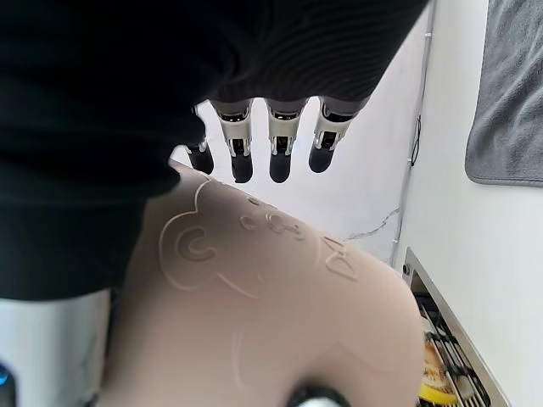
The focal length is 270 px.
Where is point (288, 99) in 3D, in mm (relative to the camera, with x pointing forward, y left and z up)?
(90, -10, 40)

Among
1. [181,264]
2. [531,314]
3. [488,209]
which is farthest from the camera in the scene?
[488,209]

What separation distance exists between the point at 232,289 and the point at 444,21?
2.339 ft

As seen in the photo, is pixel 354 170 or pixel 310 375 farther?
pixel 354 170

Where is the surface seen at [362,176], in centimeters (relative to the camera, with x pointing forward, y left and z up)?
(72.2, -27.8, 11.0)

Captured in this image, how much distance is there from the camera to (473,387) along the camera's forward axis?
1.103 ft

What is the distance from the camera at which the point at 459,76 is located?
451 millimetres

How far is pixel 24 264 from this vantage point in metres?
0.050

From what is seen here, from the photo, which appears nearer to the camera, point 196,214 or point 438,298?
point 196,214

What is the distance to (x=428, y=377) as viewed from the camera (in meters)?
0.439

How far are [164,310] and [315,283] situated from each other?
0.051 metres

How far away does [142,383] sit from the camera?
0.074m

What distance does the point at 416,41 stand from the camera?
596 mm

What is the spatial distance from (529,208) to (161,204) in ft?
1.169

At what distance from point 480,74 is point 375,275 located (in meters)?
0.460

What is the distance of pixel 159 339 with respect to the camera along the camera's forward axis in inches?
3.06

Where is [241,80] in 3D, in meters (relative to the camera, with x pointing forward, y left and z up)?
(0.073, 0.005, 0.038)

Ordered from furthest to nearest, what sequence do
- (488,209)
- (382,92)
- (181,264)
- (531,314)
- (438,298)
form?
(382,92) → (438,298) → (488,209) → (531,314) → (181,264)

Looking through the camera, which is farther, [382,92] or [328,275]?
[382,92]

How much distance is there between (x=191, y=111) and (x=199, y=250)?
4.7 centimetres

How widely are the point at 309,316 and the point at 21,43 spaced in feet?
0.305

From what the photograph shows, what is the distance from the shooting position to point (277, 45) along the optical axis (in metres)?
0.062

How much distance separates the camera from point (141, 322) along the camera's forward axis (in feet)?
0.259
